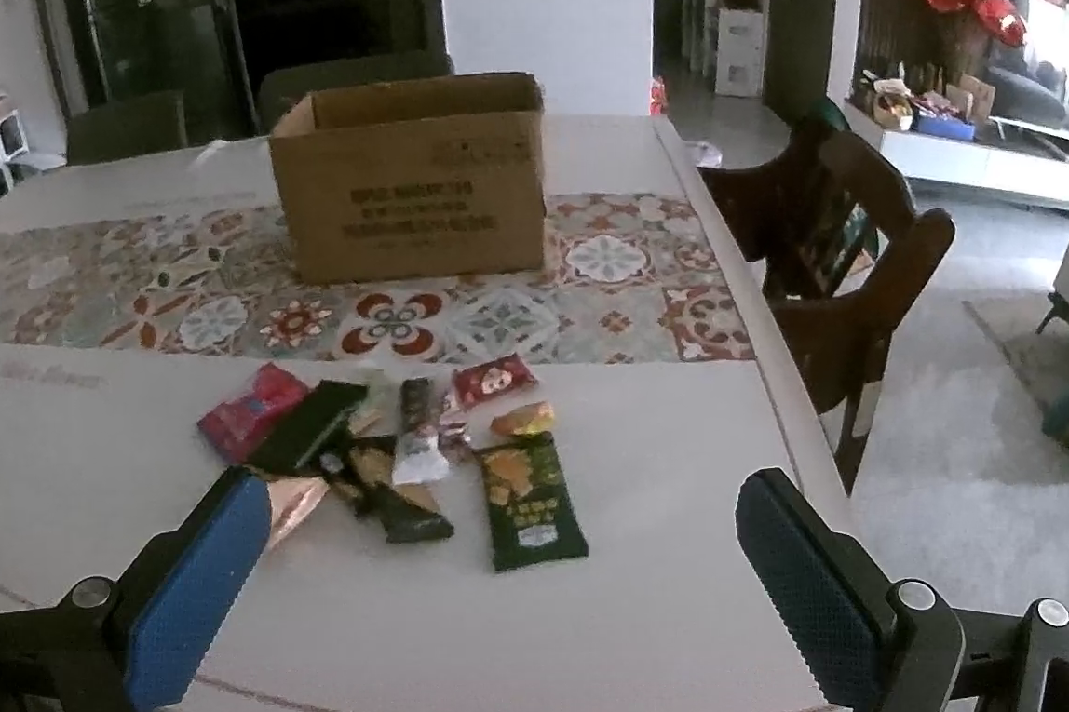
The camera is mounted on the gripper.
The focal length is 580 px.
**Suppose a detector swapped the horizontal pixel positions of the pink packet at (254,410) and the green packet at (529,499), with x growing rightward. Would the x-value it gives the green packet at (529,499) be too small or too large?**
Too small

**Which side of the green packet at (529,499) is the inner side, facing the wooden chair at (832,257), in the image, left or right?**
Right

**To push the pink packet at (254,410) closer to the wooden chair at (832,257), which way in the camera image should the gripper shove it, right or left?**
Right

